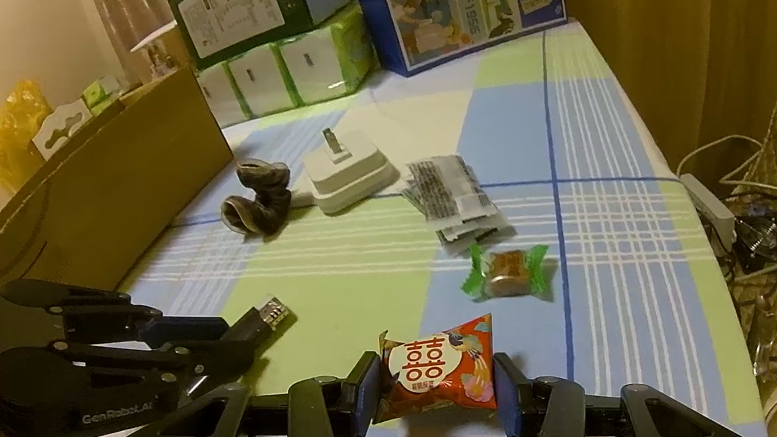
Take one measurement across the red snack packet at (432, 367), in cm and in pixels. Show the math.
True span ≈ 3.4 cm
Opposite edges: (389, 373), (491, 361)
Span in pixels = √((491 - 389)² + (373 - 361)²) = 103 px
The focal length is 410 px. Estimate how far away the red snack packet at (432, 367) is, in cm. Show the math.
Distance = focal length · true span / span in pixels = 410 · 3.4 / 103 = 13.5 cm
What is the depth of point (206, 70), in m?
0.45
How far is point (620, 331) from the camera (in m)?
0.18
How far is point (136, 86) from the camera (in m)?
1.09
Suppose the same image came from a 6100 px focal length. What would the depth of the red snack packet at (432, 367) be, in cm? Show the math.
Distance = focal length · true span / span in pixels = 6100 · 3.4 / 103 = 201.4 cm
